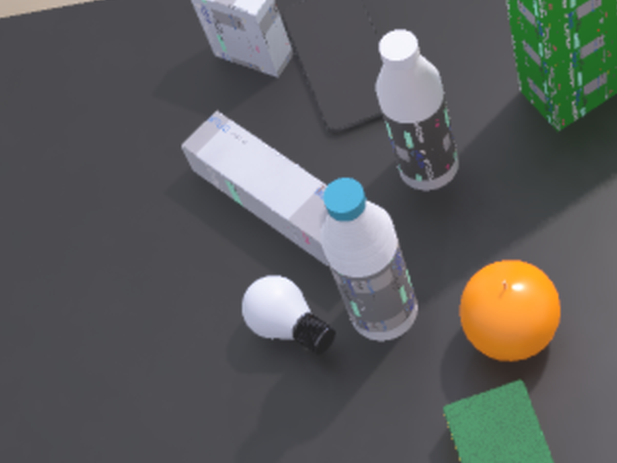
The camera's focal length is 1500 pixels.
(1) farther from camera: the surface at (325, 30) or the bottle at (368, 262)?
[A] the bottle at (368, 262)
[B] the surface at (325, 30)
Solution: [B] the surface at (325, 30)
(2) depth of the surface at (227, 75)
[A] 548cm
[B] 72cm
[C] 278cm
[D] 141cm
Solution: [D] 141cm
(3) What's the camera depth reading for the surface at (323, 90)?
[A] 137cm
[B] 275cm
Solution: [A] 137cm
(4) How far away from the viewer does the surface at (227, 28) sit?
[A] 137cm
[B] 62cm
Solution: [A] 137cm
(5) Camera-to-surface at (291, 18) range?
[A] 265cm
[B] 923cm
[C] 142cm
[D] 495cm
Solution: [C] 142cm
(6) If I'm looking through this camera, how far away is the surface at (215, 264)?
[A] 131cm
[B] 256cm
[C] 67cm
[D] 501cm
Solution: [A] 131cm
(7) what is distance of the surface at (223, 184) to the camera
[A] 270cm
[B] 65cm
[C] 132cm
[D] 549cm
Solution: [C] 132cm
